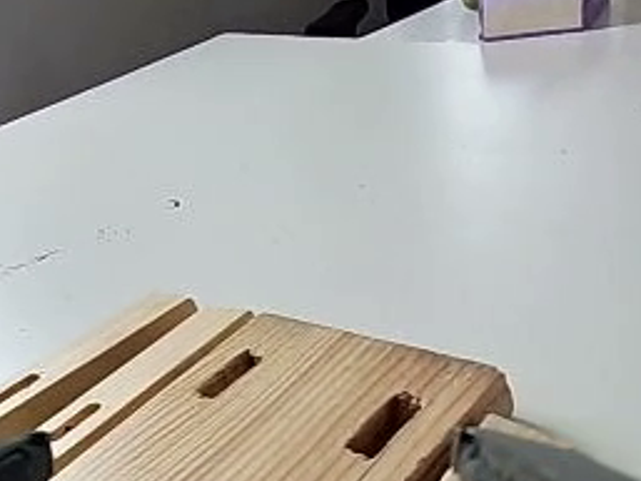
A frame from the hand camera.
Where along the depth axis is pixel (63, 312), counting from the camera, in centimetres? 47 centimetres
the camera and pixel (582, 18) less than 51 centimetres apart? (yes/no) no
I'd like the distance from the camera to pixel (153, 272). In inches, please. 19 inches
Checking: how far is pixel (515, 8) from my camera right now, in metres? 0.76 metres
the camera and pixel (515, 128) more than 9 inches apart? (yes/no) yes
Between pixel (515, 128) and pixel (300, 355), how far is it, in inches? 13 inches
